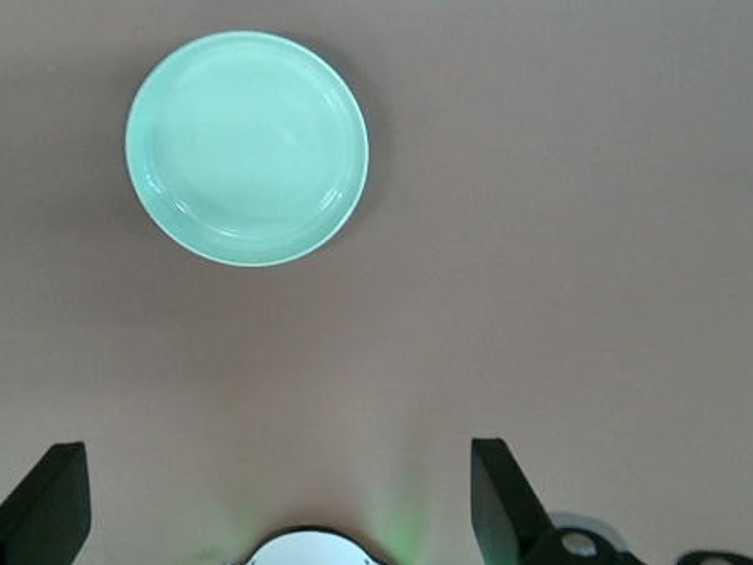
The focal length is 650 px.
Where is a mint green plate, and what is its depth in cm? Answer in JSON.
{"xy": [249, 150], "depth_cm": 55.1}
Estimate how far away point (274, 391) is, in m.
0.640
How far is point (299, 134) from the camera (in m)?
0.545
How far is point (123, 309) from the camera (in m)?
0.611
